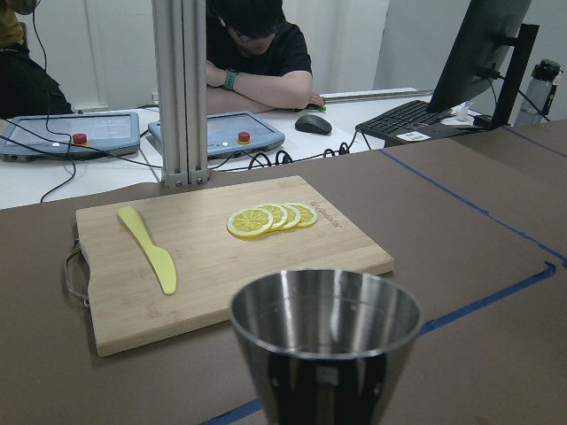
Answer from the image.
1. Is point x=513, y=224 or is point x=330, y=281 the farther one from the camera?
Point x=513, y=224 is the farther one.
2. how far away is point x=291, y=114 from the camera in this shot
About 1302 mm from the camera.
3. I'd like the distance from the camera to point x=82, y=88.
Point x=82, y=88 sits about 2226 mm away.
4. Is point x=187, y=14 less than 1000 mm out from the lens?
Yes
